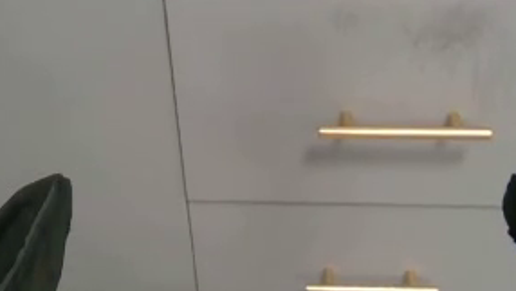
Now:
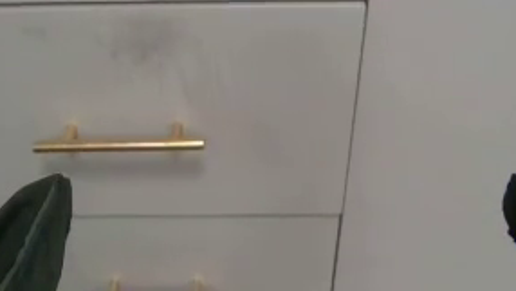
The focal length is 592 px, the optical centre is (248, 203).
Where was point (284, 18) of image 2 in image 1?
out of view
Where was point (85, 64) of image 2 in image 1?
[385, 50]
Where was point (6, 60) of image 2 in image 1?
[308, 44]
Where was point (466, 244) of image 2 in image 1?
out of view
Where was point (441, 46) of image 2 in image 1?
out of view
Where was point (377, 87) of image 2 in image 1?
out of view
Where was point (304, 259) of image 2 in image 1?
out of view
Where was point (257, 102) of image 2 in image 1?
out of view
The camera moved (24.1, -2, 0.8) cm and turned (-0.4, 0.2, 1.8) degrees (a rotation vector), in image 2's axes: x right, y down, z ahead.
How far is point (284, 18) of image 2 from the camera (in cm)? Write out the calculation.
In image 1: out of view, so can't triangulate
Depth by eye ≈ 45.6 cm
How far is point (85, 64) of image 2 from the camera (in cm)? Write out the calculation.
In image 1: (385, 50)
Lens distortion: small
With the camera's turn undone = (385, 50) rotated by (0.4, -0.2, -1.8) degrees = (378, 42)
Disparity in x = 378 − 85 = 293 px
Pixels from centre = 378 − 248 = 130 px
Depth = (focal length × move right − pixels from centre × move ahead) ÷ disparity = (592 × 24.1 − 130 × 0.8) ÷ 293 = (14267.2 − 104) ÷ 293 = 14163.2 ÷ 293 = 48.3 cm
